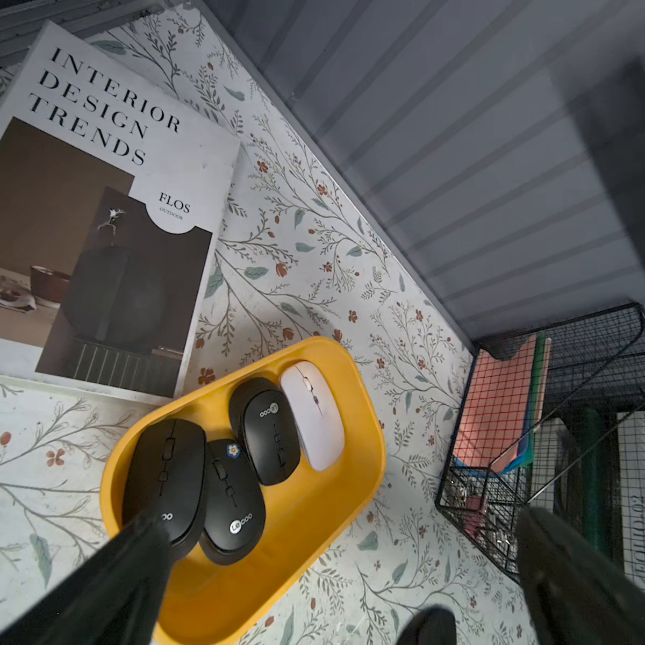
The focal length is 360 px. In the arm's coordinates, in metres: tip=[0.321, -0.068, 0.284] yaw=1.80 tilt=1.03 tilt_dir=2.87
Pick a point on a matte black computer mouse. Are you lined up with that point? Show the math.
Matte black computer mouse: at (169, 468)
Spot straight below the gripper: (135, 494)
Gap right in the picture ~ 0.018 m
Gap up in the picture ~ 0.017 m
Picture right, in the arm's axes = (cos(yaw), sin(yaw)) = (cos(1.80), sin(1.80)) = (-0.227, 0.974)
Picture up, in the arm's axes = (-sin(yaw), cos(yaw)) = (-0.974, -0.227)
Move = gap right * picture right + gap up * picture up = 0.018 * (-0.227, 0.974) + 0.017 * (-0.974, -0.227) = (-0.021, 0.014) m
Target = tip + move = (0.321, -0.068) + (-0.021, 0.014) = (0.300, -0.054) m
Length of the move = sqrt((-0.021)**2 + 0.014**2) = 0.025 m
Lined up (within 0.02 m)? 0.025 >= 0.02, so no
